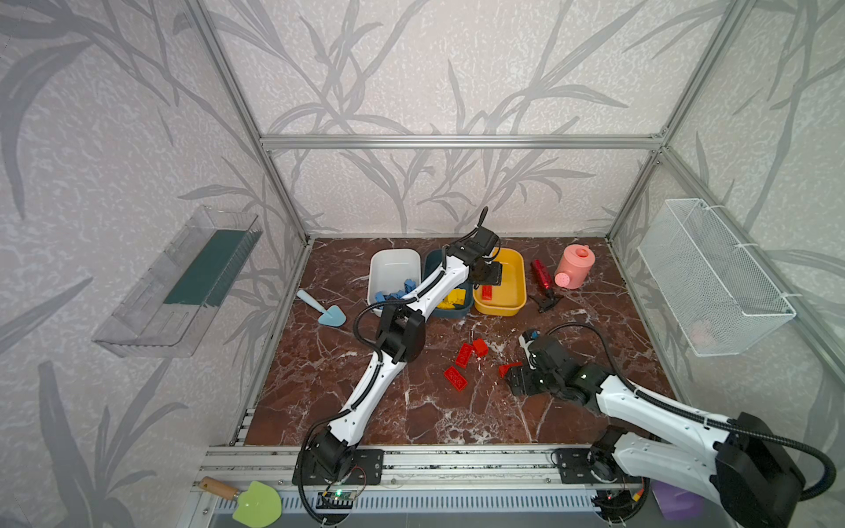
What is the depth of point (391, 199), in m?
1.15
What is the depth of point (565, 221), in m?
1.24
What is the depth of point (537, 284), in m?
1.08
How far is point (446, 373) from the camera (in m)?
0.88
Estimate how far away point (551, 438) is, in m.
0.79
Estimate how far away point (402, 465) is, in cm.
76.3
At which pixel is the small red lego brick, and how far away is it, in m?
(481, 348), 0.919 m
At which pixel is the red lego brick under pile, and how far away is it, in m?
(459, 383), 0.863 m
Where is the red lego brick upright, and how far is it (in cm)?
(466, 350), 91.8 cm
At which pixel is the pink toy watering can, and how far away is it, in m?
(576, 261), 1.002 m
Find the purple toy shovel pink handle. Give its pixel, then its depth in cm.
(675, 502), 70.1 cm
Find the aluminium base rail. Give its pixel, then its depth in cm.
(419, 482), 74.1 cm
